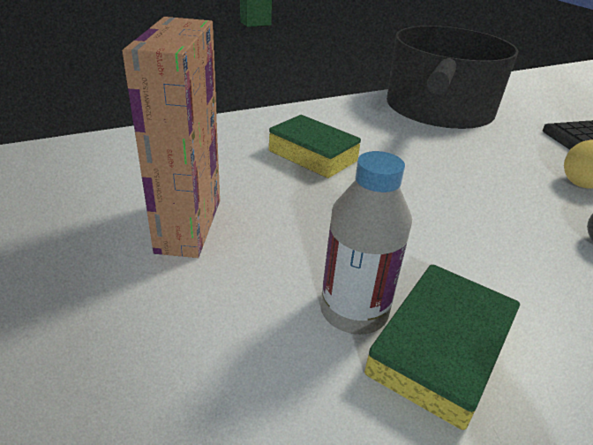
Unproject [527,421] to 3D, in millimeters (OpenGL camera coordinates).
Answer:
(148, -128, -308)

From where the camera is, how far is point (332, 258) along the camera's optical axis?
33.6 cm

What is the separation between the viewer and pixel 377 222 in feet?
1.00

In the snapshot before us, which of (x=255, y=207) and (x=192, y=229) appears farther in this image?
(x=255, y=207)

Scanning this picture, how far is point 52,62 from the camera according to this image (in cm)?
256.1

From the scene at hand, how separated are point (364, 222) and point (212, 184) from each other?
0.613 feet

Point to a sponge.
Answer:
(443, 344)

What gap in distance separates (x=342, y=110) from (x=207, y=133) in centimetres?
33.4

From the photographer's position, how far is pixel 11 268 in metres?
0.40

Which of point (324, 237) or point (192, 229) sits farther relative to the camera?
point (324, 237)

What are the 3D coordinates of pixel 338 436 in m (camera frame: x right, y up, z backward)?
(0.025, -0.130, -0.293)

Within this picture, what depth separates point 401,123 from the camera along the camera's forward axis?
2.213ft

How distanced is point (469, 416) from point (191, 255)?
0.25m

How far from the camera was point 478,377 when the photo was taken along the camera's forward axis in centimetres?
30.2

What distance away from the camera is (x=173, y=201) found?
1.261 feet

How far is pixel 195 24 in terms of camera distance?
1.232 ft

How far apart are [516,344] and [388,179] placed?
0.567ft

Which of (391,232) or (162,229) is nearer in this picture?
(391,232)
